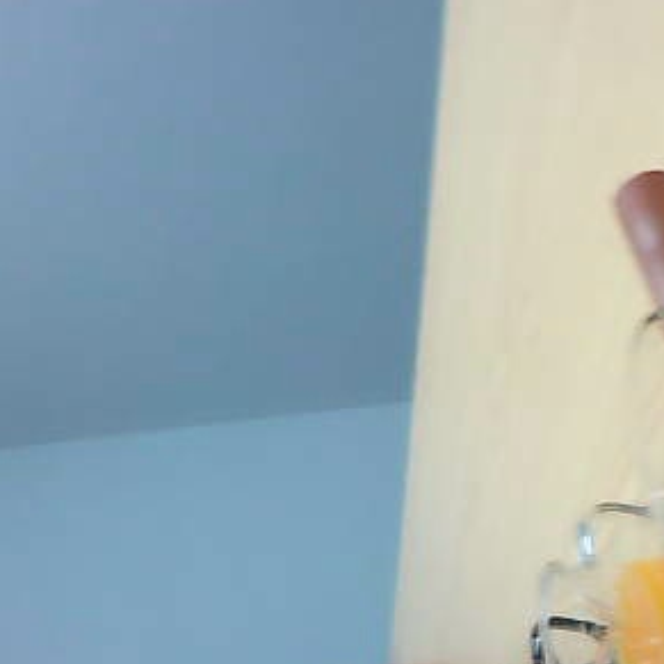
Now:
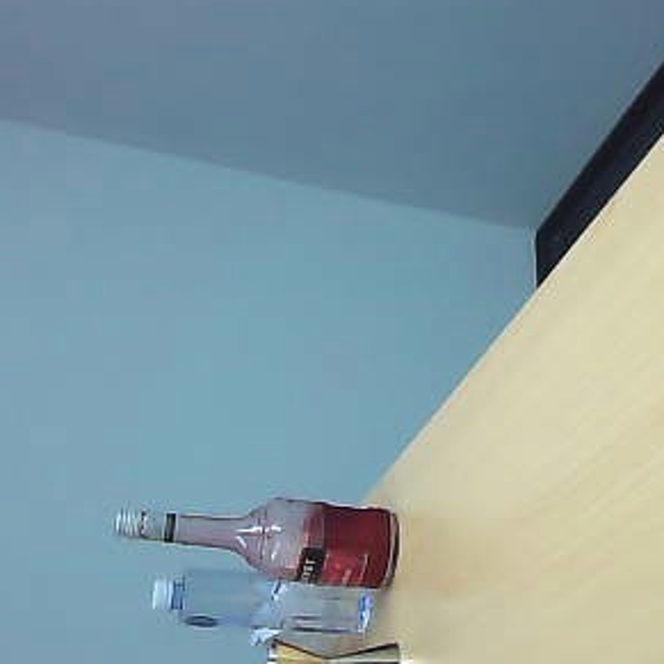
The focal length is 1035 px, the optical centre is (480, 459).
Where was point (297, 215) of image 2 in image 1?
[330, 439]
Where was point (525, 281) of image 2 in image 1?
hidden
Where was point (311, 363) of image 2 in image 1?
[372, 562]
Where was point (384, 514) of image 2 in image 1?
out of view
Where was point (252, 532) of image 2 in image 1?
out of view
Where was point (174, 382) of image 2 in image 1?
[258, 614]
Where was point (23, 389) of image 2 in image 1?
[133, 659]
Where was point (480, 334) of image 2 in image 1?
hidden
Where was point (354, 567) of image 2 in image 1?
out of view
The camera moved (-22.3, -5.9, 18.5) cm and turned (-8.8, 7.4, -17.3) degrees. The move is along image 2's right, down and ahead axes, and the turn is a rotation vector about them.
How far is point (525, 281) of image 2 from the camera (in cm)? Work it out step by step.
In image 1: hidden, so can't triangulate
Depth by eye ≈ 275.2 cm
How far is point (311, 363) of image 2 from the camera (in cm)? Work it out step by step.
In image 1: (372, 562)
Lens distortion: small
Without the rotation = (372, 562) rotated by (8.8, -7.4, 17.3) degrees = (234, 347)
Parallax in x = 234 − 311 = -77 px
Pixels from centre = 234 − 480 = -246 px
Depth = (focal length × move right − pixels from centre × move ahead) ÷ parallax = (1035 × (-22.3) − (-246) × 18.5) ÷ (-77) = (-23080.5 − (-4551)) ÷ (-77) = -18529.5 ÷ (-77) = 240.6 cm
